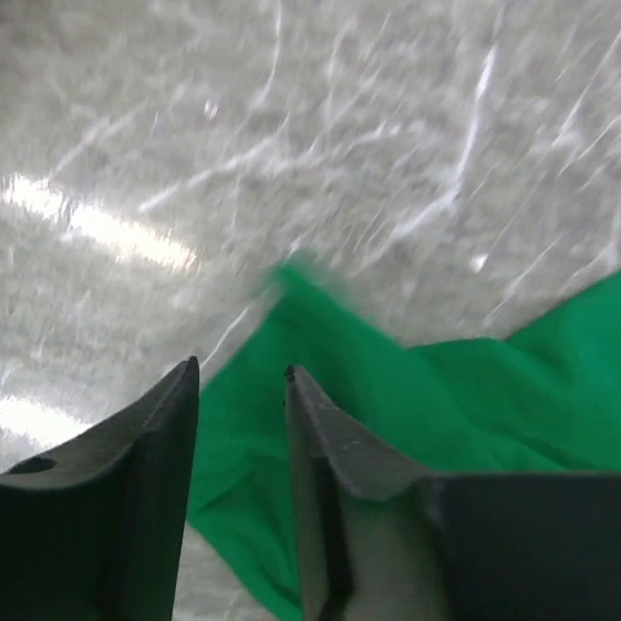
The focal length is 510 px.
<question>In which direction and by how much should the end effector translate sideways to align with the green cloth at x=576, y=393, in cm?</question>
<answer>right by 18.8 centimetres</answer>
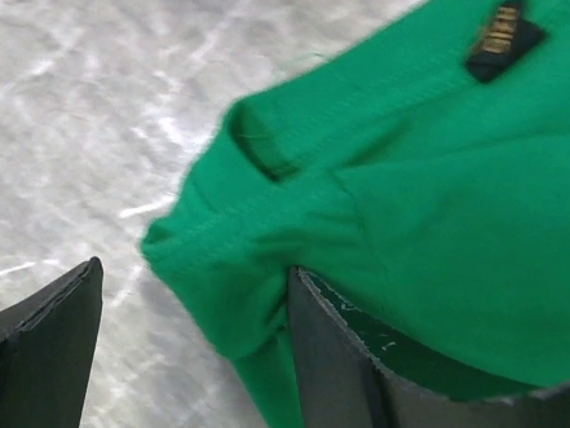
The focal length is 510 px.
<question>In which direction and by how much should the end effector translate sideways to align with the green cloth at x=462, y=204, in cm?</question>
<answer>right by 6.9 centimetres</answer>
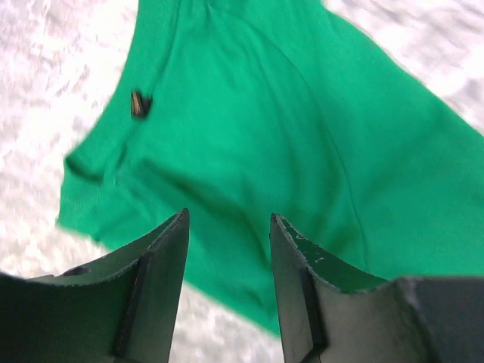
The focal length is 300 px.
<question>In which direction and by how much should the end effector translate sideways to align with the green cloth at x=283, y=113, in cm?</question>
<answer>right by 3.2 centimetres</answer>
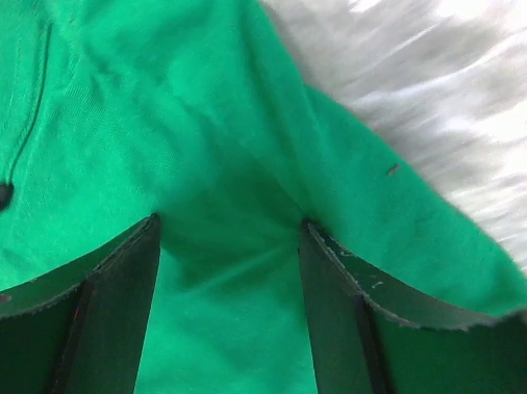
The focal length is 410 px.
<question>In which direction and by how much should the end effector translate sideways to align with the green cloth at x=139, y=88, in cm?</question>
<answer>left by 3.0 centimetres</answer>
